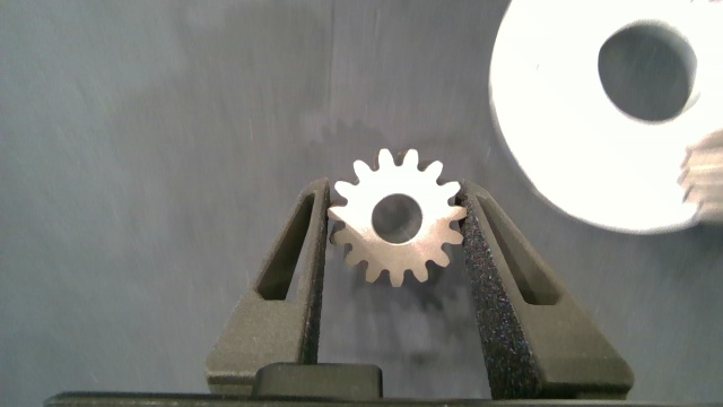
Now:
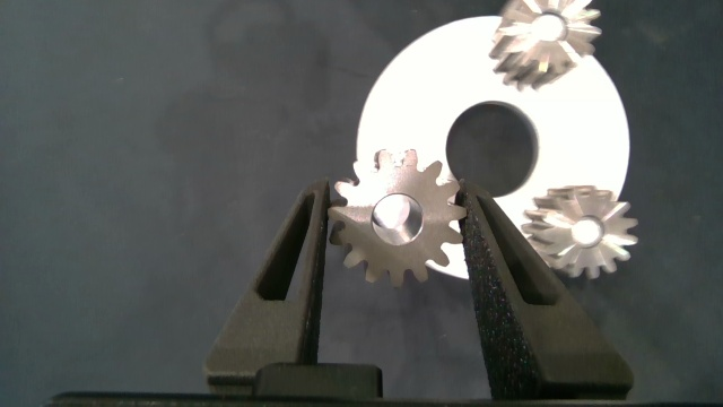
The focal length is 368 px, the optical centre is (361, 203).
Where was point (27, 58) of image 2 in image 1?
out of view
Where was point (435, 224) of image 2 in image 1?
moved
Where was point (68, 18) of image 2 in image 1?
out of view
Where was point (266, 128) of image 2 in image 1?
[379, 16]
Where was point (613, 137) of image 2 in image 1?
out of view
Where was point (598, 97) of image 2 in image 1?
out of view
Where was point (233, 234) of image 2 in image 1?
[320, 138]
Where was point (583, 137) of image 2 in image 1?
out of view
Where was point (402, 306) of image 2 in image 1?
hidden
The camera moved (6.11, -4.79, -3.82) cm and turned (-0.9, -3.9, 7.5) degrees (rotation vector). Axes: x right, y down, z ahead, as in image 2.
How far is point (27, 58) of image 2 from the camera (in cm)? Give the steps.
Same point in image 1: out of view, so can't triangulate
Depth by eye ≈ 21.1 cm
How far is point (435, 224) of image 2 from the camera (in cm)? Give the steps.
Same point in image 1: it moved, so can't triangulate
Depth by eye ≈ 11.0 cm
